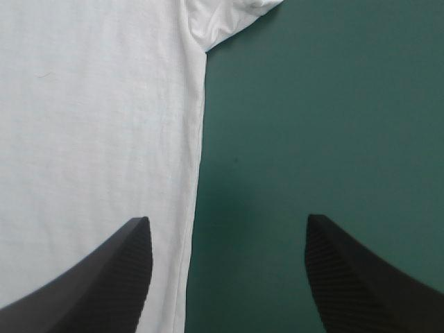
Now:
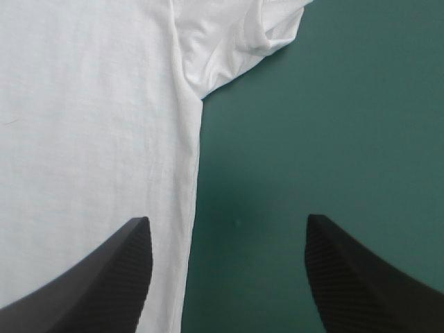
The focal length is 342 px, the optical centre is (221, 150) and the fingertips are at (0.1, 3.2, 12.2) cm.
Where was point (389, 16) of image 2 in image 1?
out of view
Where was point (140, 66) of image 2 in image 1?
[152, 27]
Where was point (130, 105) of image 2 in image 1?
[143, 60]
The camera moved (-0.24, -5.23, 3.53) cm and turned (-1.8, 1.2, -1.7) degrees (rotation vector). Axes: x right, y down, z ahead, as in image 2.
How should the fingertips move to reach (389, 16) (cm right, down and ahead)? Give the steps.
Match in image 1: out of view, so can't triangulate
Estimated depth ≈ 25.3 cm
Right of the camera ≈ 12.3 cm
Down from the camera ≈ -9.8 cm
From the fingertips = (right, down, depth) − fingertips = (12.3, -9.8, 25.3) − (0.1, 3.2, 12.2) = (12.2, -13.0, 13.1) cm
Would closing now pinch that exact spot? no
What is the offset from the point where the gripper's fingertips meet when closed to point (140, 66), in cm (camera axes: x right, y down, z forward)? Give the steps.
Match in image 1: (152, 27)
Lens distortion: small
With the camera's turn undone = (152, 27) rotated by (1.8, -1.2, 1.7) degrees = (148, 12)
Disparity in y = 12 − 66 = -54 px
Pixels from centre = 12 − 150 = -138 px
Depth = (focal length × move down − pixels from centre × move ahead) ÷ disparity = (342 × (-5.23) − (-138) × 3.53) ÷ (-54) = (-1788.66 − (-487.14)) ÷ (-54) = -1301.52 ÷ (-54) = 24.1 cm
Right of the camera = (x − centre x) × depth ÷ focal length = (140 − 221) × 24.1 ÷ 342 = -5.7 cm
Down from the camera = (y − centre y) × depth ÷ focal length = (66 − 150) × 24.1 ÷ 342 = -5.9 cm
From the fingertips = (right, down, depth) − fingertips = (-5.7, -5.9, 24.1) − (0.1, 3.2, 12.2) = (-5.8, -9.1, 11.9) cm
Would closing now pinch that exact spot? no
